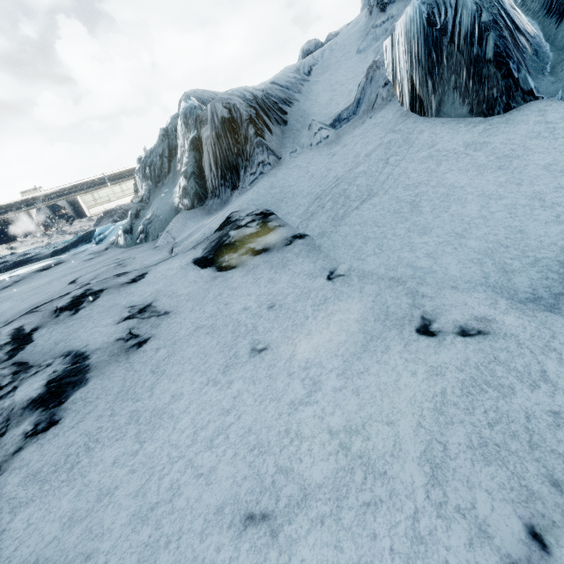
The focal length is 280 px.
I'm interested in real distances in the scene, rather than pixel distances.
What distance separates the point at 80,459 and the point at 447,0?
6.28 metres

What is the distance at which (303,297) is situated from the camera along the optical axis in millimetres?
2834

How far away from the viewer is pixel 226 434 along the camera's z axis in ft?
5.63

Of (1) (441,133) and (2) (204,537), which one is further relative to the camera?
(1) (441,133)

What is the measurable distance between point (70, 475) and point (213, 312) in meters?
1.71

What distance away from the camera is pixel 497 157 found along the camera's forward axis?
119 inches

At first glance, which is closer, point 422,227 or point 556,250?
point 556,250

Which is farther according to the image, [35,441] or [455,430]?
[35,441]

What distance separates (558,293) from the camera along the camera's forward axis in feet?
5.77

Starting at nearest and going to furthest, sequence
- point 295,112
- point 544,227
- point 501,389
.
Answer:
1. point 501,389
2. point 544,227
3. point 295,112

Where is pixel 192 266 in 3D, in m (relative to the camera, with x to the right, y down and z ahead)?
(-1.39, -0.24, 4.39)

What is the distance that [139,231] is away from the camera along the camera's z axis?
10.5m

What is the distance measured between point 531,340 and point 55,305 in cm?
527

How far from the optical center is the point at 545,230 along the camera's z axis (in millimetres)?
2137

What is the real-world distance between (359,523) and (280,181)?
604cm

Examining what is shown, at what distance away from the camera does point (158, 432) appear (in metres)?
1.88

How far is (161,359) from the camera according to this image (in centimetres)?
259

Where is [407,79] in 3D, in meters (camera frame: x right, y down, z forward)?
(2.09, -3.36, 4.69)

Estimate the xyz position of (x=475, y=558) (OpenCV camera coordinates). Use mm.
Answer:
(648, 926, 945)

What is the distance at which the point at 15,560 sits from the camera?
1.35 meters

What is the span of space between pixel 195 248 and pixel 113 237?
34.4ft

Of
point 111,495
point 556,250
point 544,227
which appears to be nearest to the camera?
point 111,495

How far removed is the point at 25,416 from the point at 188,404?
1387 millimetres
